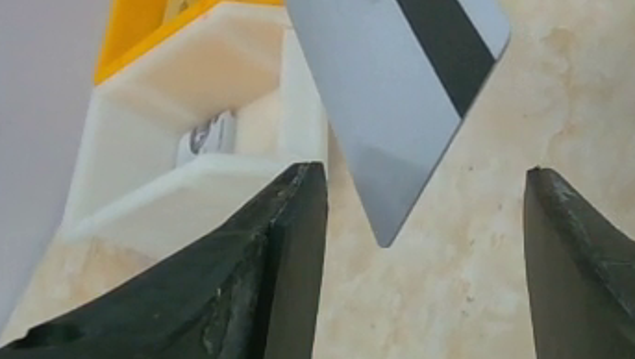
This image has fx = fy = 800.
**Does the spot at pixel (102, 154) or the spot at pixel (587, 322) sit farther from the camera?**
the spot at pixel (102, 154)

**Between the spot at pixel (217, 276) and the spot at pixel (406, 130), which is nearer the lens?**
the spot at pixel (217, 276)

**Can you tell how far the spot at pixel (461, 150) is from the camera? (in cm)**
42.0 cm

